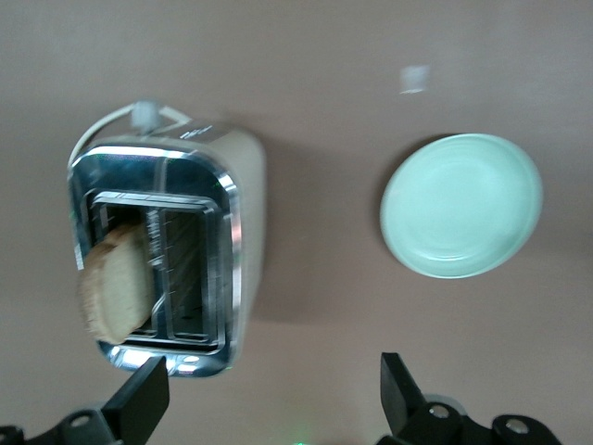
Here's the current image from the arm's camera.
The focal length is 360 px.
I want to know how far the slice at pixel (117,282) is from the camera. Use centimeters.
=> Somewhere near 31.4 cm.
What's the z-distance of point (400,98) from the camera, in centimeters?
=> Roughly 44.1 cm.
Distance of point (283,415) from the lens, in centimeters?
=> Somewhere near 64.1 cm.
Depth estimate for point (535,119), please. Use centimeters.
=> The depth is 44.4 cm.
